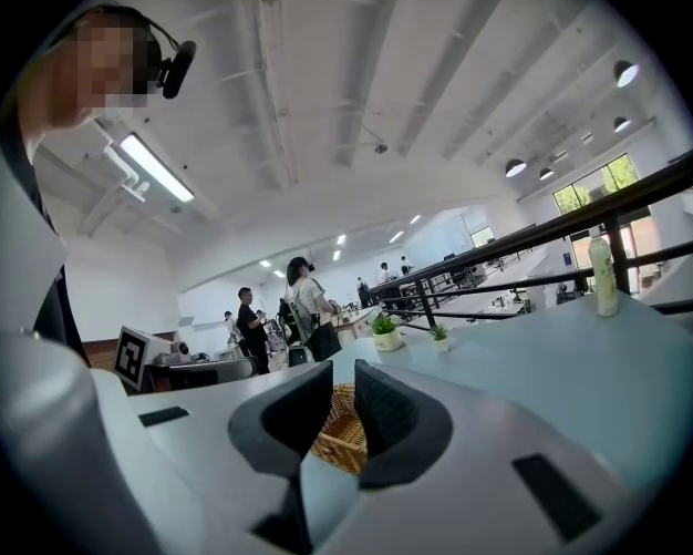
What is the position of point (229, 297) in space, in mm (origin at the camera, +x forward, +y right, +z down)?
(4032, -3206, 542)

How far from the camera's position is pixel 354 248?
5.126 meters

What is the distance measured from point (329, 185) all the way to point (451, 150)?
3.221m

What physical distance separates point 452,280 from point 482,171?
368.9cm

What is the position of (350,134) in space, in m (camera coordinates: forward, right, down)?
(2.351, 0.066, -2.441)

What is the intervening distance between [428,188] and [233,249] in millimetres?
4176

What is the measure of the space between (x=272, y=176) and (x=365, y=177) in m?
1.801

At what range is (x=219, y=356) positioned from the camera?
2931 mm

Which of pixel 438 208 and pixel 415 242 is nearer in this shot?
pixel 438 208

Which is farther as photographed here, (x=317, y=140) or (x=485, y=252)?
(x=317, y=140)

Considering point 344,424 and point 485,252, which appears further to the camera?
point 485,252

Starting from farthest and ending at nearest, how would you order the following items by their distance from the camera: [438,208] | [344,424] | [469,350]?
[438,208] → [469,350] → [344,424]

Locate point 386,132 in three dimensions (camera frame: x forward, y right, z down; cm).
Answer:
(253.8, 76.1, -274.4)

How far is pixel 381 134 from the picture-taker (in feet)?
8.391

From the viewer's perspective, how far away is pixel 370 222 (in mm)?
2967

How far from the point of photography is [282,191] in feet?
9.254

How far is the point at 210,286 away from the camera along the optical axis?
11.026ft

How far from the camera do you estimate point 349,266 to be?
5227 mm

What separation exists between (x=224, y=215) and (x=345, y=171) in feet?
8.271

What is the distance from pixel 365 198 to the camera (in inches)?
119.32

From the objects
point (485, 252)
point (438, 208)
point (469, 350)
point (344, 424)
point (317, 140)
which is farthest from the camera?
point (438, 208)

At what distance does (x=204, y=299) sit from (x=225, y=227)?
1.744m

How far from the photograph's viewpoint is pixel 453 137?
280.7 cm
